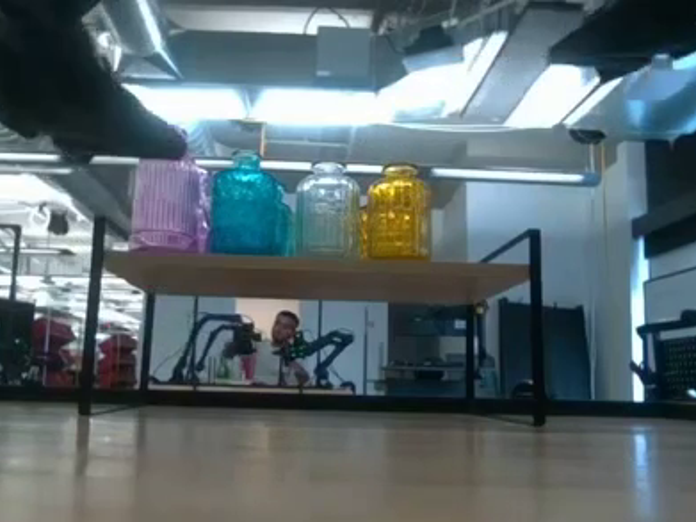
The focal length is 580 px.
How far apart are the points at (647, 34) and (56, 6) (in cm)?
36.4
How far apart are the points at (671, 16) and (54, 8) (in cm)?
37.8
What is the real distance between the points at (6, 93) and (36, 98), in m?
0.042
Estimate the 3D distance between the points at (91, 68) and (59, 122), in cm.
3.3
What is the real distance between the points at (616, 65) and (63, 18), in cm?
36.9
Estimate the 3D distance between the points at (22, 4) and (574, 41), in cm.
33.5
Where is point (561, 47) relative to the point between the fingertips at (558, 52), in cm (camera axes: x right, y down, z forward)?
0.0, -0.1, -0.6
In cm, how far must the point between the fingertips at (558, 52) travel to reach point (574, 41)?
1.2
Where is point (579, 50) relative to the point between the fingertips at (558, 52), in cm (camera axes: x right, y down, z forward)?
1.1, 0.3, -0.8
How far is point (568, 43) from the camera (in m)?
0.387
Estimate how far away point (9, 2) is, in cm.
29.6
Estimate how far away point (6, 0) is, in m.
0.296
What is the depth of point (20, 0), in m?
0.296
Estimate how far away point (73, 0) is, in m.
0.335
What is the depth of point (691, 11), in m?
0.357
